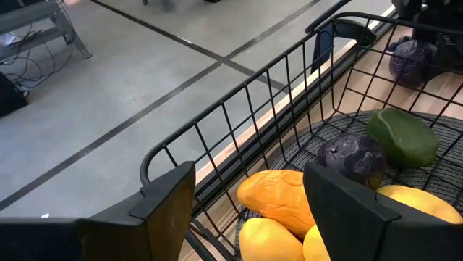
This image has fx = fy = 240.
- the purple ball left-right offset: 104 millimeters right
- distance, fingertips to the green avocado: 226 millimeters
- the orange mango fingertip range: 111 millimeters
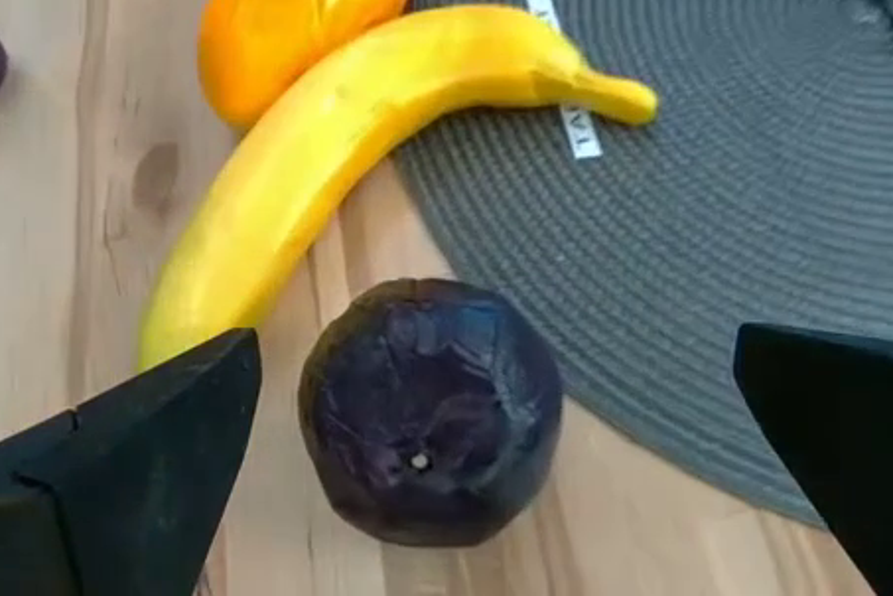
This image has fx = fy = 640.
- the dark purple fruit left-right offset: 13 millimeters left
